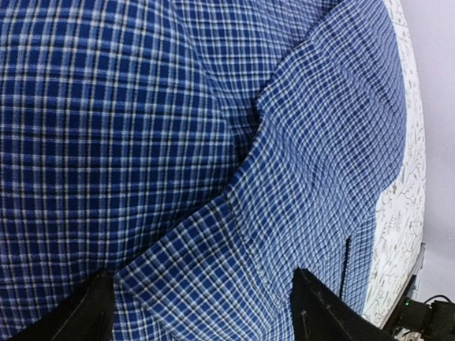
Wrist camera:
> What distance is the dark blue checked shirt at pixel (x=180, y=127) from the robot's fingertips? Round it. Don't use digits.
Six centimetres
